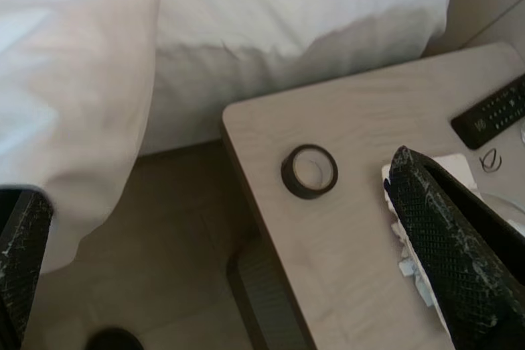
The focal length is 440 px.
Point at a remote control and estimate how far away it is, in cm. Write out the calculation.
Location: (501, 108)
Endpoints: (492, 93), (513, 124)
Size in the image = √((513 - 492)² + (124 - 93)²) = 37 px
Real size ≈ 4.5 cm
Depth = focal length × real size / size in the image = 440 × 4.5 / 37 = 53.5 cm
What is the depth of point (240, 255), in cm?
82.8
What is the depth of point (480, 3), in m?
0.623
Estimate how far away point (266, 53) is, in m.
0.472
